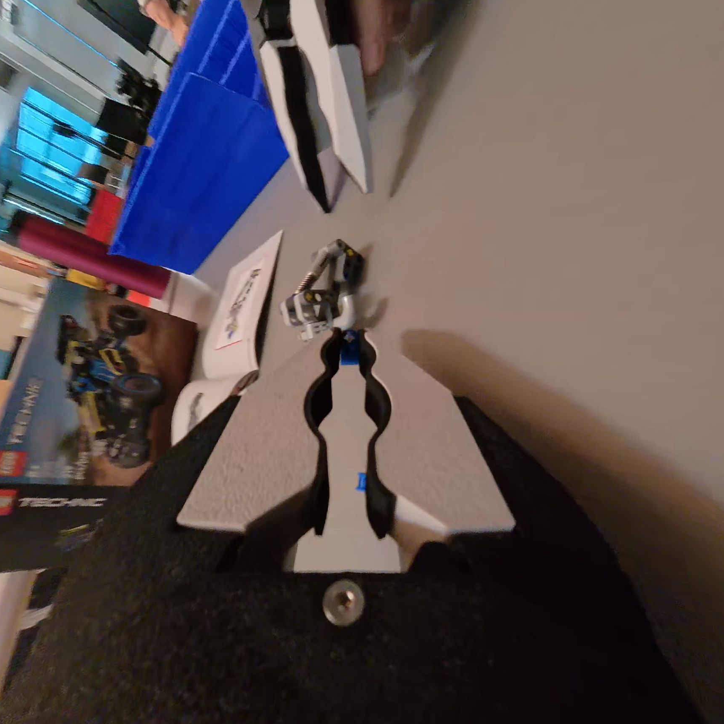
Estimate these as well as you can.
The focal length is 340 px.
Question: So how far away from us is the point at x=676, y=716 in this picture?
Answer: 1.7 inches

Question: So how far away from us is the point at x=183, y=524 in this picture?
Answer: 2.4 inches

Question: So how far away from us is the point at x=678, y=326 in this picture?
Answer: 3.9 inches

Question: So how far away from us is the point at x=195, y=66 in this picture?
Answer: 17.2 inches

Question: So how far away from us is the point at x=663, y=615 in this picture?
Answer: 3.4 inches

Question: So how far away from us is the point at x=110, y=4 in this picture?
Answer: 152.0 inches

